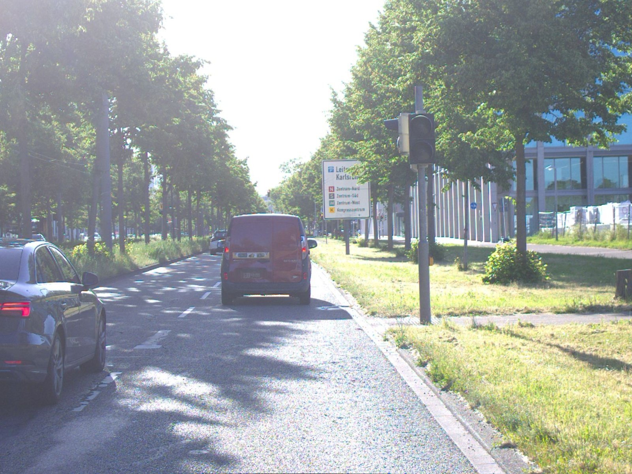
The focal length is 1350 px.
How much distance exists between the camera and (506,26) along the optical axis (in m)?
31.0

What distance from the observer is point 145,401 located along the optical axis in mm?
12127

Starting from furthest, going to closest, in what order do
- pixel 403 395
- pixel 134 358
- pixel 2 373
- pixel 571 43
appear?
pixel 571 43 → pixel 134 358 → pixel 403 395 → pixel 2 373

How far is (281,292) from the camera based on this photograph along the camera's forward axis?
83.0ft

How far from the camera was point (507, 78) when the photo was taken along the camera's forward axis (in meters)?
30.0

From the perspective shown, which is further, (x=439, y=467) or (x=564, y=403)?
(x=564, y=403)

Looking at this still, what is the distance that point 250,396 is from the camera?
1243 centimetres

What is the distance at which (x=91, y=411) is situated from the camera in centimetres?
1140

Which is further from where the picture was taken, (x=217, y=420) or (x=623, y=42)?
(x=623, y=42)

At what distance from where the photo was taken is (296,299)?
1008 inches

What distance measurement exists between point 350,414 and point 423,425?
34.9 inches

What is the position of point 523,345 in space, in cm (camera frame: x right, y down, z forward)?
(247, 129, 1623)

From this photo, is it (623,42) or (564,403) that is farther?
(623,42)

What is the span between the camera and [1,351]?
9.92 metres

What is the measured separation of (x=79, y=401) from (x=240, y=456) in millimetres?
3490

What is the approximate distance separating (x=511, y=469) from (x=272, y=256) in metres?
17.1

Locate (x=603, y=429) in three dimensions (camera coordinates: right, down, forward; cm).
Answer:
(199, 133, 943)

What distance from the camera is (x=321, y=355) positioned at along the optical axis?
16.4 meters

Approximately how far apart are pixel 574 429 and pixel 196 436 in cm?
273

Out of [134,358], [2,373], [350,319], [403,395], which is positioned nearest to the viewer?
[2,373]

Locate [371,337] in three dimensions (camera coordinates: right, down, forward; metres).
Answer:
(0.79, 1.42, 19.14)

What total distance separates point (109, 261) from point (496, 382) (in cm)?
3058

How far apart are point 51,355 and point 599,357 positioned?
698 cm
